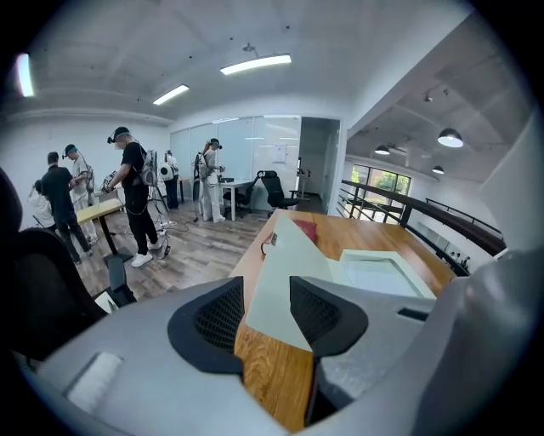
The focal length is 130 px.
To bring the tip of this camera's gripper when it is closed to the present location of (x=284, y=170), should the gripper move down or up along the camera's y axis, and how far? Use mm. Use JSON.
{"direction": "up", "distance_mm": 1089}

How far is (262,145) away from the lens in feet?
9.294

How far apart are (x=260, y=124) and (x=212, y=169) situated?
1.672 metres

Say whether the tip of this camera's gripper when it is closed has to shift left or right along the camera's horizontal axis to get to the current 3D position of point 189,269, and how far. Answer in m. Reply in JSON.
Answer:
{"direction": "left", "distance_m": 0.894}

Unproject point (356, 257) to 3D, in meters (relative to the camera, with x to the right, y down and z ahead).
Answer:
(0.302, 0.149, 0.384)

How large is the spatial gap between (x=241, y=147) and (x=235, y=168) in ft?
1.775

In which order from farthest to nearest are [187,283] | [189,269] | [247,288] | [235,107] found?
[235,107]
[189,269]
[187,283]
[247,288]

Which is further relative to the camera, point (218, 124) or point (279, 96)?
point (218, 124)

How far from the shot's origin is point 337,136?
8.038ft

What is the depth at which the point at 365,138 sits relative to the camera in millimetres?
4068

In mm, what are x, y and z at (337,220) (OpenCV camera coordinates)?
(459, 36, 802)

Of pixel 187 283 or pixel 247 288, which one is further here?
pixel 187 283

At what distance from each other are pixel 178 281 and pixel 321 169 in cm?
597.4

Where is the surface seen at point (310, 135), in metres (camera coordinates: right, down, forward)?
(1.725, -3.324, 4.761)

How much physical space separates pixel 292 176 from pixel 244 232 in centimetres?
173.0

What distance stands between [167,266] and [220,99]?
398.7 centimetres

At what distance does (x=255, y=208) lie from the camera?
10.969 feet

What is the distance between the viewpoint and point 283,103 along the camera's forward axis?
239.0 centimetres

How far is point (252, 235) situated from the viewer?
2.040 metres

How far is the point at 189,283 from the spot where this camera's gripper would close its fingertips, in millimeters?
1369

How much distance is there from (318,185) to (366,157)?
2.454 m

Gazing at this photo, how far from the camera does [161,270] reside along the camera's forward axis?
1.111 meters

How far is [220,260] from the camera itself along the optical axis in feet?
4.701

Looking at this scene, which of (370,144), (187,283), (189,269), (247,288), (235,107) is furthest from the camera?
(370,144)

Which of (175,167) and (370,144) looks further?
(370,144)

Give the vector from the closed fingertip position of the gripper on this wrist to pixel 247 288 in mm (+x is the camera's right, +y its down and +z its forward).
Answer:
(-65, 139, 195)

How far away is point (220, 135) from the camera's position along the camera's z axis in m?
2.977
